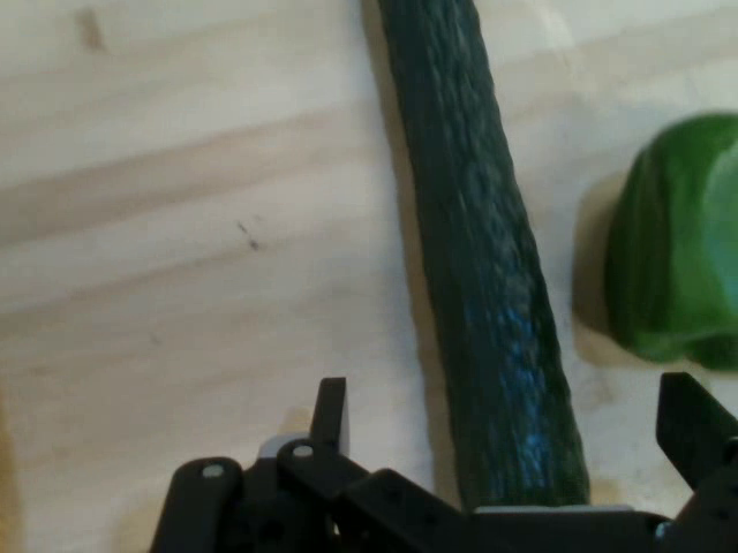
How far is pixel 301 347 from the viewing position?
0.826 ft

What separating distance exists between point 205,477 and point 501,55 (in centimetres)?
22.4

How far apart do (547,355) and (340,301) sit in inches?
3.04

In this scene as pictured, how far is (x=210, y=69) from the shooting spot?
281mm

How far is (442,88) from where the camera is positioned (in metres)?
0.252

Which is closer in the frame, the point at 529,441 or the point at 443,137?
the point at 529,441

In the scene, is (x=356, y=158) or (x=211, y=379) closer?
(x=211, y=379)

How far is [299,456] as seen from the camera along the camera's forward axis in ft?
0.416

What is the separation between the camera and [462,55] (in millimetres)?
255

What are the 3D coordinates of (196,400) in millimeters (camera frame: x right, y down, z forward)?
(-61, 44, 245)

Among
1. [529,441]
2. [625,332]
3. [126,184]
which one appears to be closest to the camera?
[529,441]

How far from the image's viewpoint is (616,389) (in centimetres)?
25.1

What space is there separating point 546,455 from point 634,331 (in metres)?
0.055

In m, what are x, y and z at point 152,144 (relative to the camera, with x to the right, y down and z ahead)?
(-0.084, -0.051, 0.271)

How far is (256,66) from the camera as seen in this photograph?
282 mm

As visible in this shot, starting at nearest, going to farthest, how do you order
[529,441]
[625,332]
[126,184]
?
[529,441] < [625,332] < [126,184]

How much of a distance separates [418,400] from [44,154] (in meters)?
0.169

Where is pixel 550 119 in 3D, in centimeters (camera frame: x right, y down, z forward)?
(7.2, -6.3, 28.0)

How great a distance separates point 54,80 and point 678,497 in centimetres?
27.8

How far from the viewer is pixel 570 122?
0.919ft

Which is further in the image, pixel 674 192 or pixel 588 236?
pixel 588 236

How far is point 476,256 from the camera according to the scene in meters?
0.230

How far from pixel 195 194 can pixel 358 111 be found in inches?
2.83
